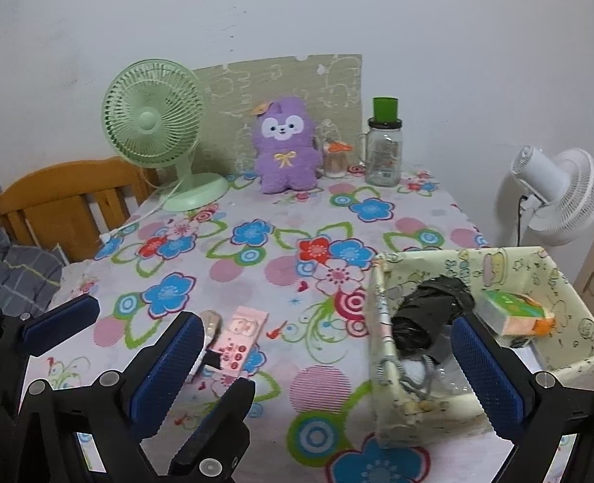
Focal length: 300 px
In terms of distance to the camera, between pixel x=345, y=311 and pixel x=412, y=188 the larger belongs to pixel x=412, y=188.
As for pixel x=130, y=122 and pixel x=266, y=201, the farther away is pixel x=266, y=201.
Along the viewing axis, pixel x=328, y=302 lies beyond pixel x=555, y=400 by 0.312 m.
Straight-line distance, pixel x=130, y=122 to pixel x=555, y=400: 0.614 m.
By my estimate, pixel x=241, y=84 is 0.632 m from the camera.
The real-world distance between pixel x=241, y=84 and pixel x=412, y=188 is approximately 0.464 m.
